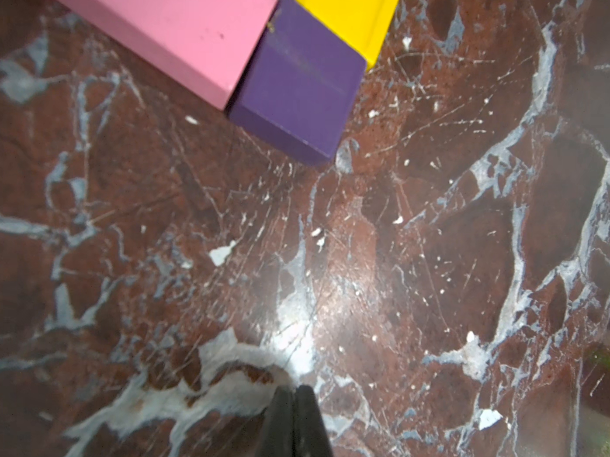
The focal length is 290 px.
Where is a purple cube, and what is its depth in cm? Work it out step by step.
Location: (295, 97)
Opposite edges: (252, 58), (352, 105)
Size in the image = √((352 − 252)² + (105 − 58)²) = 110 px
Real size ≈ 3.0 cm
Depth = focal length × real size / size in the image = 290 × 3.0 / 110 = 7.9 cm
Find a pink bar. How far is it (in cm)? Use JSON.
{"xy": [190, 20], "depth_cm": 6.7}
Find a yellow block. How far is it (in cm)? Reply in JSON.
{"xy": [353, 2], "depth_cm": 8.4}
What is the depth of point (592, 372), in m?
0.179
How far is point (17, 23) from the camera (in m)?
0.067
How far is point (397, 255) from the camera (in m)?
0.114
